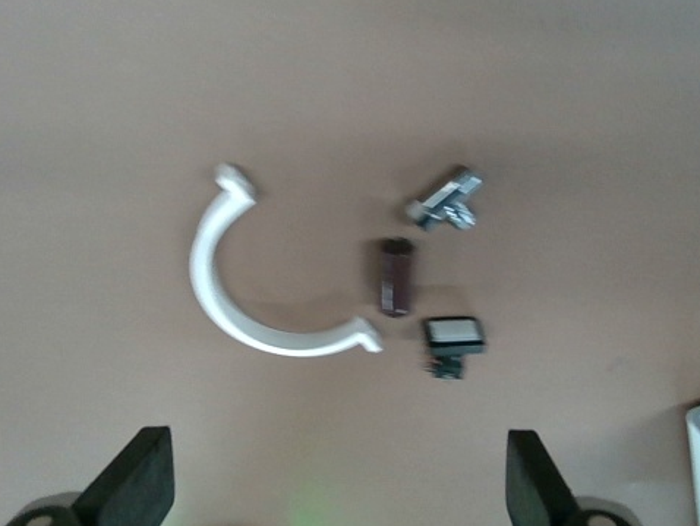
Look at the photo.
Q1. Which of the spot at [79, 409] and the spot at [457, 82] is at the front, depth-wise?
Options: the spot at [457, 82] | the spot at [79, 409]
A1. the spot at [457, 82]

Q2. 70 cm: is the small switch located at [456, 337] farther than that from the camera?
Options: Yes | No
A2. No

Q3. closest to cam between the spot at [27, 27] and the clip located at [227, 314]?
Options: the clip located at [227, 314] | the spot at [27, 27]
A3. the spot at [27, 27]

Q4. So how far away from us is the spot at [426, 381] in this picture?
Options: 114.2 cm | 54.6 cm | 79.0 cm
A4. 54.6 cm

